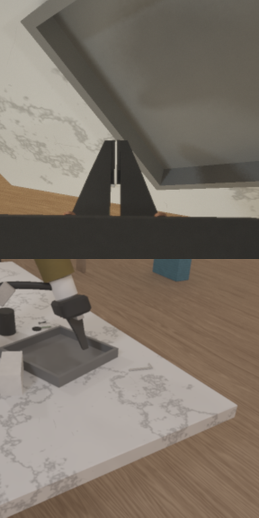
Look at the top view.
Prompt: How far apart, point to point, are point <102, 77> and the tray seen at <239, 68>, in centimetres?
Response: Approx. 8.8 centimetres.

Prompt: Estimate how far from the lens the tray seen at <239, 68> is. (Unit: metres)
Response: Approx. 0.144 metres.

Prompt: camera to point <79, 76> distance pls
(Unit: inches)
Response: Approx. 6.4 inches.

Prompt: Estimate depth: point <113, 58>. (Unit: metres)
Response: Approx. 0.162 metres.

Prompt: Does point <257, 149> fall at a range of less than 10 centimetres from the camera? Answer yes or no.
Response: No.

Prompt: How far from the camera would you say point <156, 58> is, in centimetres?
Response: Approx. 15.3 centimetres.

